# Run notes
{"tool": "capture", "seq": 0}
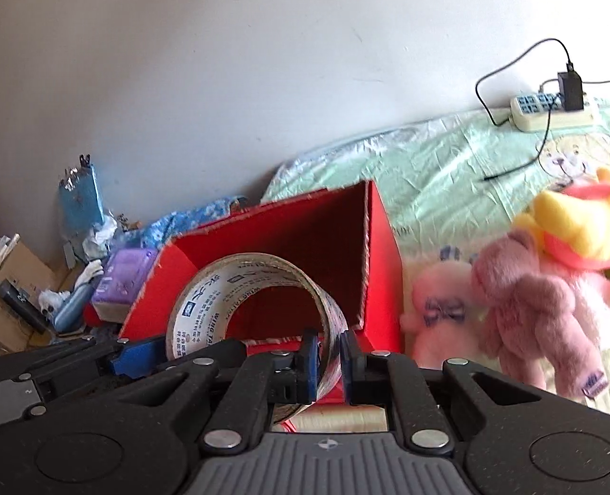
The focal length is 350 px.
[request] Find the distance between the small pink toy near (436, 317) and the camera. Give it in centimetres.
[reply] 29.5 centimeters
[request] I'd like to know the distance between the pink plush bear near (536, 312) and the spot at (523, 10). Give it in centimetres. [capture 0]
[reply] 56.0 centimeters
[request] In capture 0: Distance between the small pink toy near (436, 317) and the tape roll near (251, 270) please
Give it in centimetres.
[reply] 20.7 centimeters
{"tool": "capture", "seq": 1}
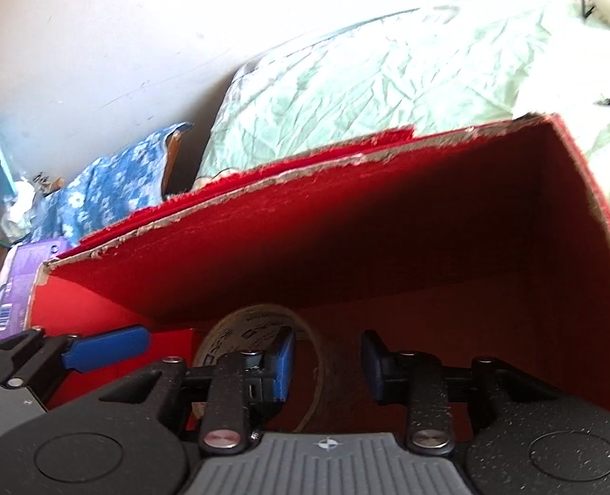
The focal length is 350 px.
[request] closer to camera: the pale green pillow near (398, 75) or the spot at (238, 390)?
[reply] the spot at (238, 390)
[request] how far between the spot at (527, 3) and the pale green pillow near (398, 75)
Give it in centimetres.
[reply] 20.8 centimeters
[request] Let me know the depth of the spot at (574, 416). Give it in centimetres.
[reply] 5.0 centimeters
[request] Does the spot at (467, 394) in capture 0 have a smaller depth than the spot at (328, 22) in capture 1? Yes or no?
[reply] yes
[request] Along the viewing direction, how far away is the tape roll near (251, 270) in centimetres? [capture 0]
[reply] 15.2 centimeters
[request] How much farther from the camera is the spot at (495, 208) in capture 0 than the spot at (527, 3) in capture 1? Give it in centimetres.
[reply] 13.3 centimeters
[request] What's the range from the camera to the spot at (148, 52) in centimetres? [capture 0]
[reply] 64.5 centimeters
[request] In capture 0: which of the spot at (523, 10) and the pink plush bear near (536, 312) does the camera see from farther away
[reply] the spot at (523, 10)
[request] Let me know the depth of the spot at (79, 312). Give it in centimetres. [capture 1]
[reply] 20.6 centimeters
